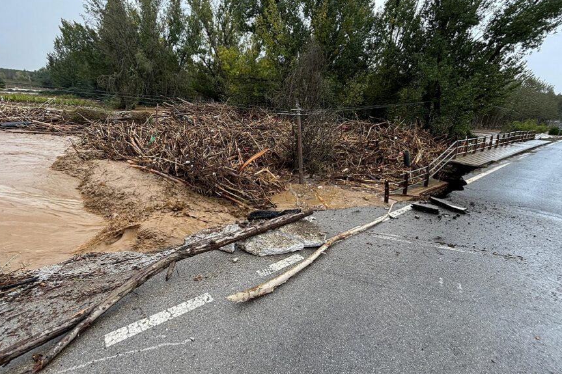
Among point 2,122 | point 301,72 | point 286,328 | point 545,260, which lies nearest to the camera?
point 286,328

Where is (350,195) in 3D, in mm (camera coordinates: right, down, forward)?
(2067, 264, 7902)

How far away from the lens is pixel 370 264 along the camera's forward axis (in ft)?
13.1

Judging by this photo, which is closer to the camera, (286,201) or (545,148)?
(286,201)

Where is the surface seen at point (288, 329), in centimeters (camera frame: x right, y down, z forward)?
(6, 146, 263)

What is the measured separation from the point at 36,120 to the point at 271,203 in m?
16.5

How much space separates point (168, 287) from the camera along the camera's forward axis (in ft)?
10.2

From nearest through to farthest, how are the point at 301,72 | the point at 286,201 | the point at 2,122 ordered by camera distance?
the point at 286,201, the point at 301,72, the point at 2,122

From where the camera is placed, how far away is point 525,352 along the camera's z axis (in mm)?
2589

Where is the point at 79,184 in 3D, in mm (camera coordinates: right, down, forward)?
(-5543, -65, 6773)

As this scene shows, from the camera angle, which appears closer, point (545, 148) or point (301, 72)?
point (301, 72)

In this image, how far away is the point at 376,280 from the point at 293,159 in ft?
22.0

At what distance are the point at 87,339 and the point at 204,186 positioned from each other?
4.44 metres

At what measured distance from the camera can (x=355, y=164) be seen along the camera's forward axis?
10.6 meters

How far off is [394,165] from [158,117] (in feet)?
34.1

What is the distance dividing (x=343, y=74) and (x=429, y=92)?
19.2 feet

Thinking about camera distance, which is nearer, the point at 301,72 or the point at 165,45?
the point at 301,72

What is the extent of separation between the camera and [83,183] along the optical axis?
6779mm

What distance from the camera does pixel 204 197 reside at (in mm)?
6373

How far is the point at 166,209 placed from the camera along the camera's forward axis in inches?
214

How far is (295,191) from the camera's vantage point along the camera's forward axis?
808 centimetres

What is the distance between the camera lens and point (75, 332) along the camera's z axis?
87.3 inches

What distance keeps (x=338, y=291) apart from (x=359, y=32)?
19840 mm
